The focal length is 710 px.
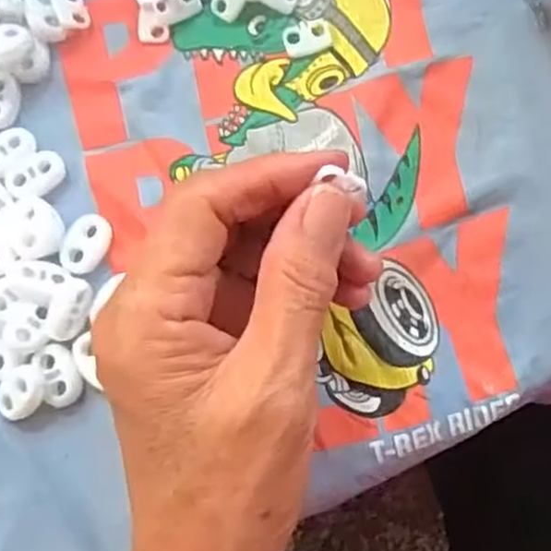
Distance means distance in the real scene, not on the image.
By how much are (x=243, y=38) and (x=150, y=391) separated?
153 mm

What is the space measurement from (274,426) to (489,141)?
0.461ft

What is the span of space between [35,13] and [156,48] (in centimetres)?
4.7

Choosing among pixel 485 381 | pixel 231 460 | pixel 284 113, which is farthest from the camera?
pixel 284 113

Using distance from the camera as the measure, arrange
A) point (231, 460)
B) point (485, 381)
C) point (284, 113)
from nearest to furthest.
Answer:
point (231, 460) → point (485, 381) → point (284, 113)

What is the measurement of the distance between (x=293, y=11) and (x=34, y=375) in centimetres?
16.7

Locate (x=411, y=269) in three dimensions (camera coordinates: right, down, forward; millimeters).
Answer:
(50, -2, 261)

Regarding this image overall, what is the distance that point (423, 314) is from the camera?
25.9 centimetres

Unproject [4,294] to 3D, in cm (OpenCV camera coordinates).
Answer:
(-9.5, 0.6, 26.9)

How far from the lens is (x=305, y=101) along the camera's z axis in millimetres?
277

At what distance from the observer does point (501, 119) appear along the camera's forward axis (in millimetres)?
263

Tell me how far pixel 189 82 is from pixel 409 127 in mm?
88

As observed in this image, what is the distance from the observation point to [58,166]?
284 millimetres

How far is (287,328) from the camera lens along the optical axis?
0.659ft

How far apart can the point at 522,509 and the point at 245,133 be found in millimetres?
260

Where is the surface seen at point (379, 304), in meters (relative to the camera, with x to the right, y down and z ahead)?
(0.039, 0.011, 0.262)

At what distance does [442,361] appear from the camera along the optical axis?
0.25m

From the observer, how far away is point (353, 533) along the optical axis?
768mm

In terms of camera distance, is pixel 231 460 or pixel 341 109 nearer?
pixel 231 460

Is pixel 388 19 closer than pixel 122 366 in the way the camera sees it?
No

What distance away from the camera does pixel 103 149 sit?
28.3 cm

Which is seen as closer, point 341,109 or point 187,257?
point 187,257

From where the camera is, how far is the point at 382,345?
0.843 ft
